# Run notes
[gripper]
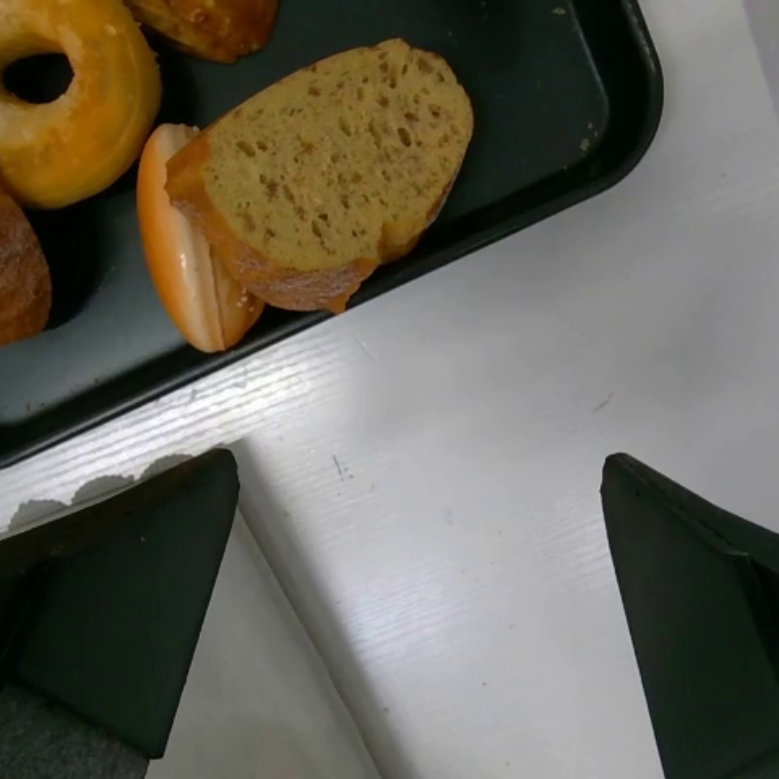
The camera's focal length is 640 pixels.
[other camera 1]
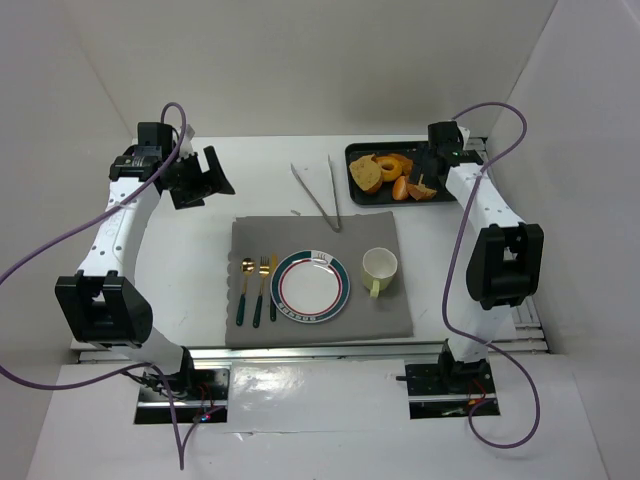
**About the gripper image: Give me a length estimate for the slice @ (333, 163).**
11.0 centimeters.

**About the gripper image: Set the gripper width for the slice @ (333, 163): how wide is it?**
7.3 centimeters.

